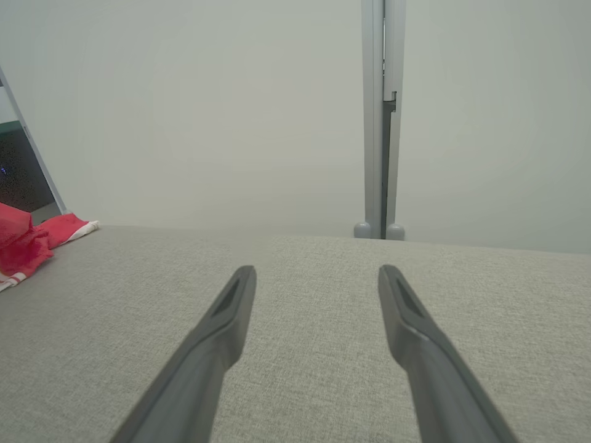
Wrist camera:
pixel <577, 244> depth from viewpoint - 526 mm.
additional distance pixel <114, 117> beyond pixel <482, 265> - 511 mm.
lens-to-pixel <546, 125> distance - 485 mm.
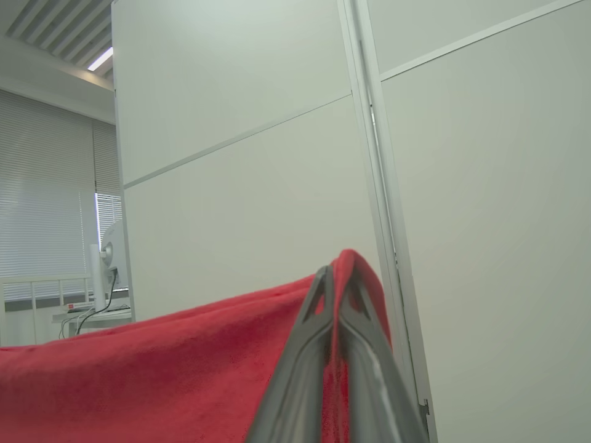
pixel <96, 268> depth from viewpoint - 1686 mm.
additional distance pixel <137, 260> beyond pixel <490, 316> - 619 mm.
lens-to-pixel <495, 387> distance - 530 mm.
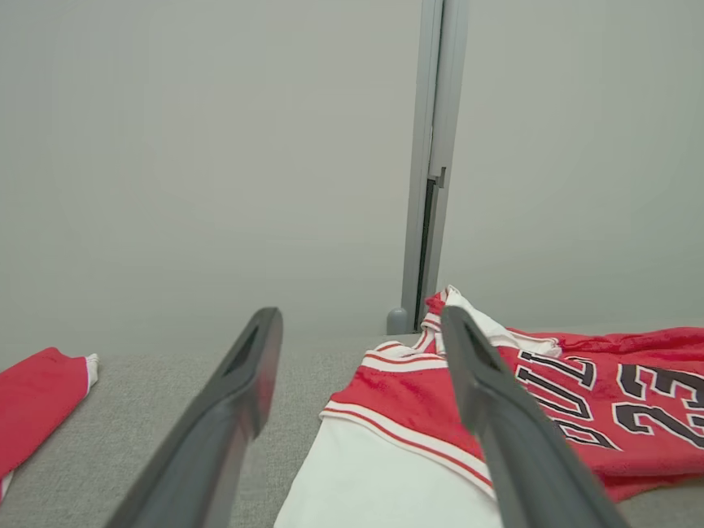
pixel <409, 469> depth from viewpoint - 236 mm.
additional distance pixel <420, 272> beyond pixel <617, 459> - 529 mm.
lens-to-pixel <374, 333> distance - 754 mm.
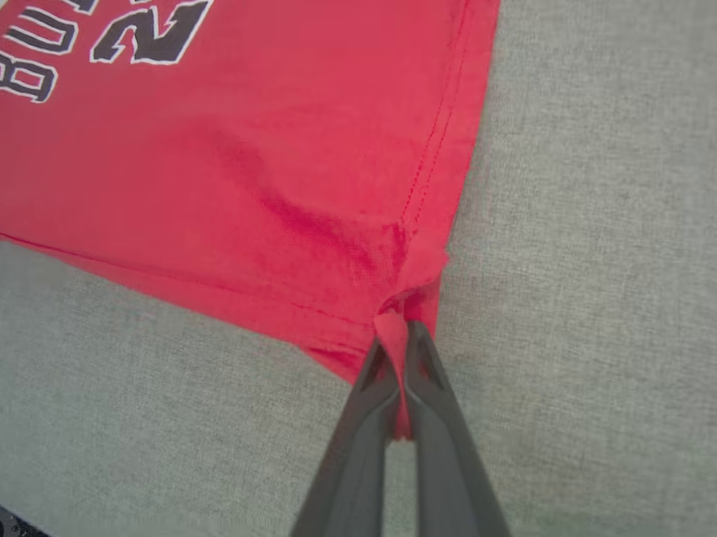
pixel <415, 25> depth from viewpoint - 171 mm.
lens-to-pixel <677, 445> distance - 103 mm.
